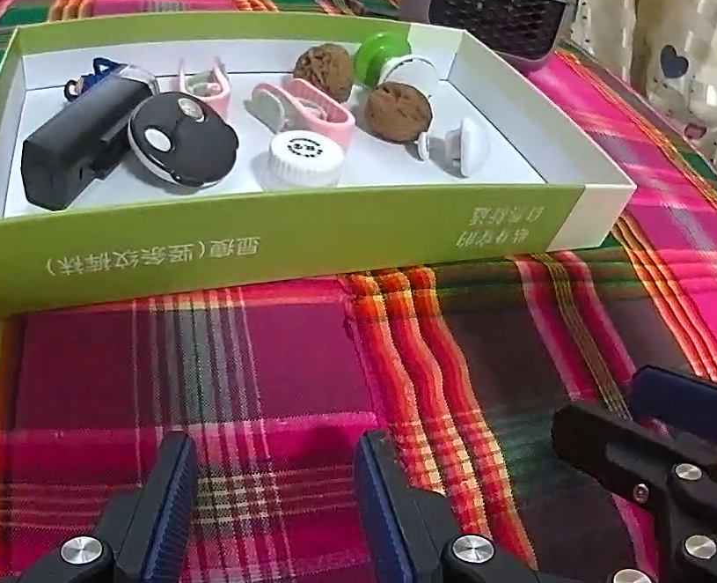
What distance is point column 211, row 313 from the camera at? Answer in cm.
~15.2 cm
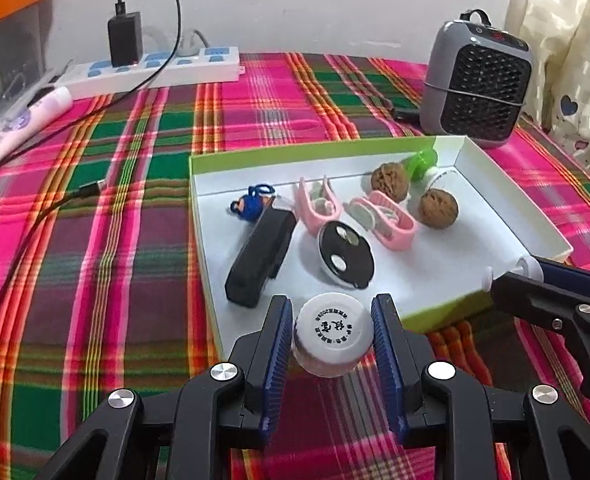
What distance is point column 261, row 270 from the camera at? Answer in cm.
~17.6 cm
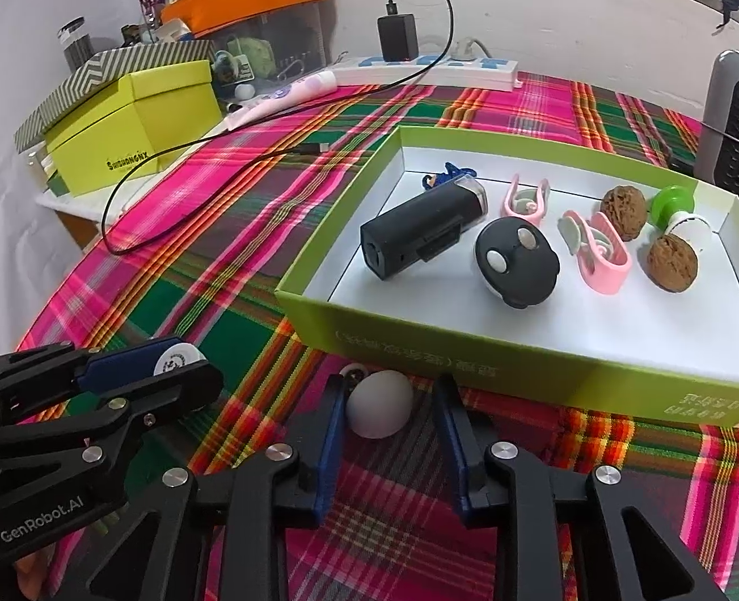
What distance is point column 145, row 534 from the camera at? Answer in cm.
~5.0 cm
